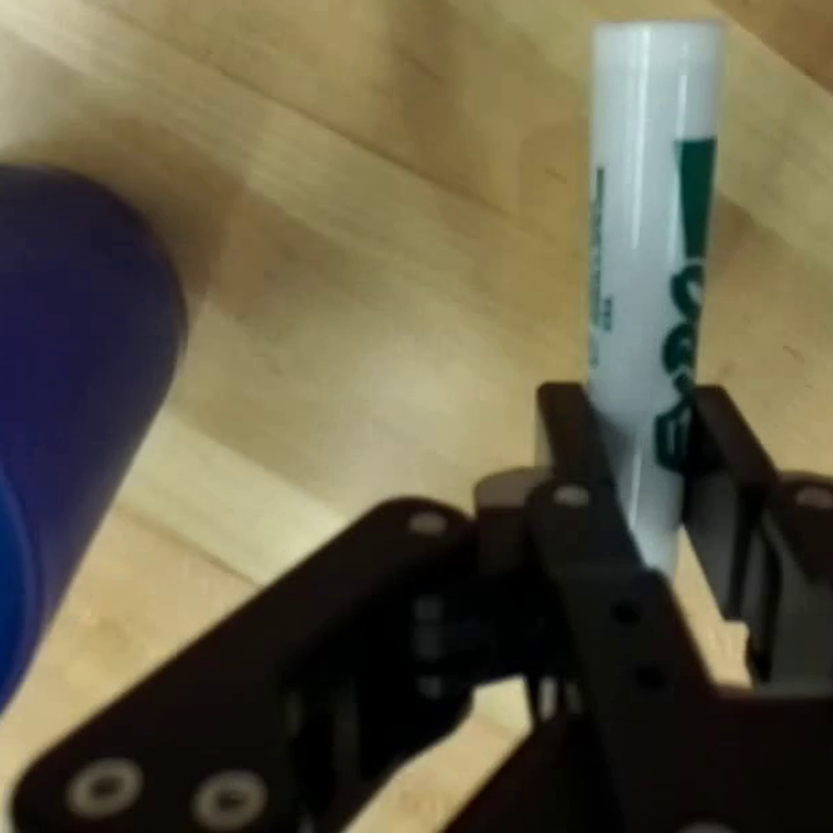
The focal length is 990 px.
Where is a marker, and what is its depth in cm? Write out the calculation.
Location: (653, 57)
Opposite edges: (589, 294), (703, 297)
Size in pixels = sqrt((703 - 589)**2 + (297 - 294)**2) = 114 px
Actual size ~ 1.7 cm
Distance = focal length * actual size / size in pixels = 990 * 1.7 / 114 = 14.8 cm
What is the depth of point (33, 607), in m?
0.121
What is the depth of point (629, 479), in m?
0.158
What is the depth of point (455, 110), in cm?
19.4
